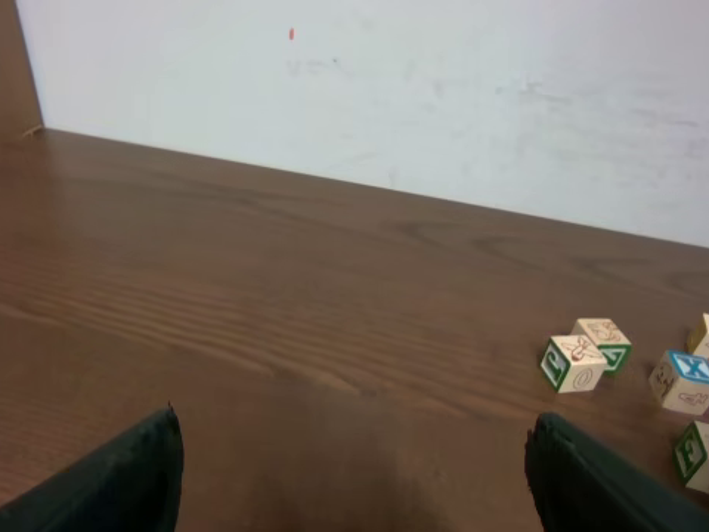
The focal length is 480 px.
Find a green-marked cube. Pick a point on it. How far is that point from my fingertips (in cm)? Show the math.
Where the fingertips would meet: pixel (351, 436), depth ≈ 9.5 cm
Green-marked cube: pixel (610, 340), depth ≈ 35.3 cm
Ahead = object depth - fingertip depth = 35.3 - 9.5 = 25.8 cm
Right of the fingertips ≈ 18.9 cm
Down from the fingertips ≈ 2.1 cm
Distance = √(ahead² + right² + down²) = √(25.8² + 18.9² + 2.1²) = 32.1 cm
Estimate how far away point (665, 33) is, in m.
0.474
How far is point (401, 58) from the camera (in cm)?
53.4
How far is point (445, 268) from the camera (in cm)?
47.1
